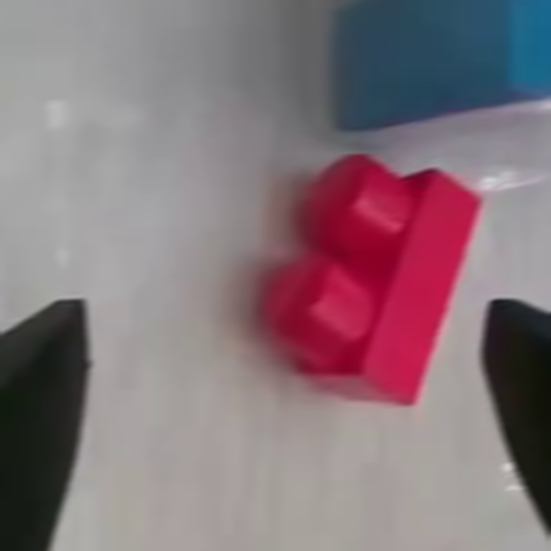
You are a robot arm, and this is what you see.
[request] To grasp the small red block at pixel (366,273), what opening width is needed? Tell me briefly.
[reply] Probably around 4.1 cm.
